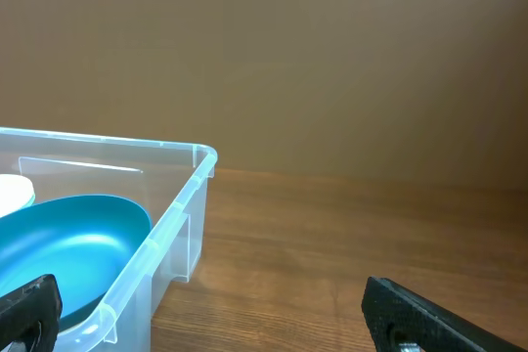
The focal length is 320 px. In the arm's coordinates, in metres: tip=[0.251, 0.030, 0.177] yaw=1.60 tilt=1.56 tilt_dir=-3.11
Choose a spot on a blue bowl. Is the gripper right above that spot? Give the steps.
Blue bowl: pixel (71, 238)
Spot straight below the gripper: below the picture
Offset right in the picture: about -0.175 m
Offset up in the picture: about 0.234 m
Picture right, in the arm's axes = (cos(yaw), sin(yaw)) = (cos(1.60), sin(1.60)) = (-0.029, 1.000)
Picture up, in the arm's axes = (-sin(yaw), cos(yaw)) = (-1.000, -0.029)
Move = offset right * picture right + offset up * picture up = -0.175 * (-0.029, 1.000) + 0.234 * (-1.000, -0.029) = (-0.229, -0.182) m
New position = tip + move = (0.251, 0.030) + (-0.229, -0.182) = (0.022, -0.152) m
Distance to move = sqrt((-0.229)^2 + (-0.182)^2) = 0.293 m
Lined up (within 0.02 m)? 0.293 >= 0.02, so no
